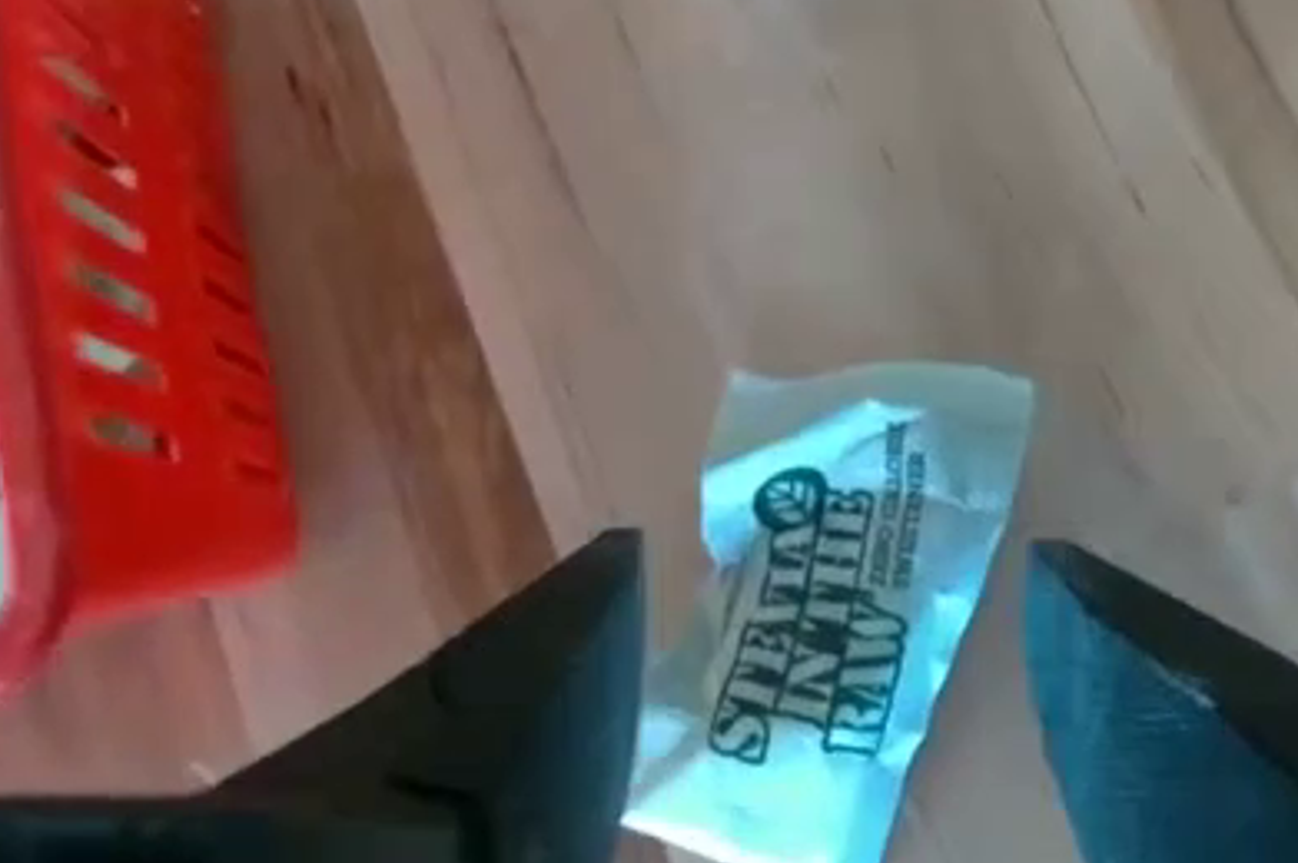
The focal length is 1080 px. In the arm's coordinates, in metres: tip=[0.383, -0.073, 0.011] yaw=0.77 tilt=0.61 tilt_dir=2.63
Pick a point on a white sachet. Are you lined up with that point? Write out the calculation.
White sachet: at (861, 469)
Spot straight below the gripper: (859, 599)
Gap right in the picture ≈ 0.001 m
Gap up in the picture ≈ 0.014 m
Picture right, in the arm's axes = (cos(yaw), sin(yaw)) = (cos(0.77), sin(0.77)) = (0.718, 0.696)
Picture up, in the arm's axes = (-sin(yaw), cos(yaw)) = (-0.696, 0.718)
Move = gap right · picture right + gap up · picture up = 0.001 · (0.718, 0.696) + 0.014 · (-0.696, 0.718) = (-0.009, 0.011) m
Goal = tip + move = (0.383, -0.073) + (-0.009, 0.011) = (0.374, -0.062) m
Length of the move = √((-0.009)² + 0.011²) = 0.014 m
Lined up (within 0.02 m)? 0.014 < 0.02, so yes
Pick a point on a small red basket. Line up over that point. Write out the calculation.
Small red basket: at (154, 512)
Spot straight below the gripper: (859, 599)
Gap right in the picture ≈ -0.057 m
Gap up in the picture ≈ 0.007 m
Picture right, in the arm's axes = (cos(yaw), sin(yaw)) = (cos(0.77), sin(0.77)) = (0.718, 0.696)
Picture up, in the arm's axes = (-sin(yaw), cos(yaw)) = (-0.696, 0.718)
Move = gap right · picture right + gap up · picture up = -0.057 · (0.718, 0.696) + 0.007 · (-0.696, 0.718) = (-0.046, -0.035) m
Goal = tip + move = (0.383, -0.073) + (-0.046, -0.035) = (0.337, -0.108) m
Length of the move = √((-0.046)² + (-0.035)²) = 0.058 m
Lined up before the move (within 0.02 m)? 0.058 ≥ 0.02, so no
